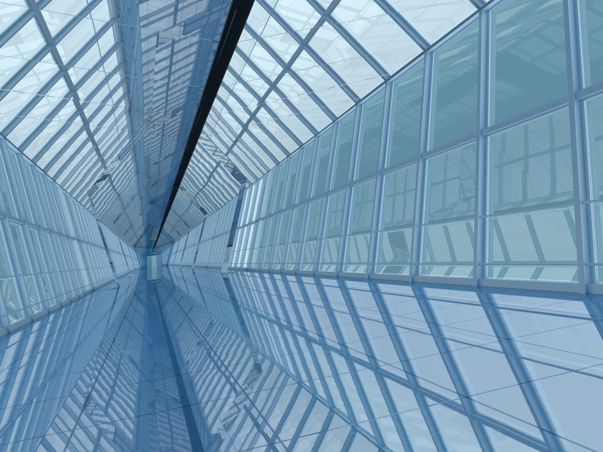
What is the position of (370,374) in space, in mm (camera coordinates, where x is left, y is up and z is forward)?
(-455, -925, 3754)

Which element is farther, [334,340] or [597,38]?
[597,38]

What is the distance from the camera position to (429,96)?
10158mm

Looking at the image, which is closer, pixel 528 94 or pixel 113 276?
pixel 113 276

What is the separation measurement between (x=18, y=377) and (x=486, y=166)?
21.5ft

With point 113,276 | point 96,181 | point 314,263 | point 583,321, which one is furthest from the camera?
point 113,276

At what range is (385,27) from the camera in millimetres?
7720

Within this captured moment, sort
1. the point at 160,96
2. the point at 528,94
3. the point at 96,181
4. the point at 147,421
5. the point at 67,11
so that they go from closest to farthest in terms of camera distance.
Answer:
1. the point at 147,421
2. the point at 67,11
3. the point at 160,96
4. the point at 96,181
5. the point at 528,94

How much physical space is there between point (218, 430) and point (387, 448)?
964mm

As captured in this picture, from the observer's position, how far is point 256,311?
8238mm

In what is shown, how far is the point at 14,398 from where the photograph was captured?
4.44m

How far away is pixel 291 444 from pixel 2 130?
12.8 metres

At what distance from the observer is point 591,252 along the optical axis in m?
5.98

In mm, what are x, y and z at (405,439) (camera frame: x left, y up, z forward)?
(-455, -889, 2593)

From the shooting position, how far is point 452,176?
4034 cm

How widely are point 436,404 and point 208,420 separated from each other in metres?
1.24

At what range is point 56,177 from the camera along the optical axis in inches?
787

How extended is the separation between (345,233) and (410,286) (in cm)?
494

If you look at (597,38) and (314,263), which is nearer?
(314,263)

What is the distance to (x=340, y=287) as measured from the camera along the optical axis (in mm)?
10400

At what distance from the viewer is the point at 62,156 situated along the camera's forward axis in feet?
51.0

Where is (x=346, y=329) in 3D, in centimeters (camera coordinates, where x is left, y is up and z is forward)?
(-46, -98, 560)
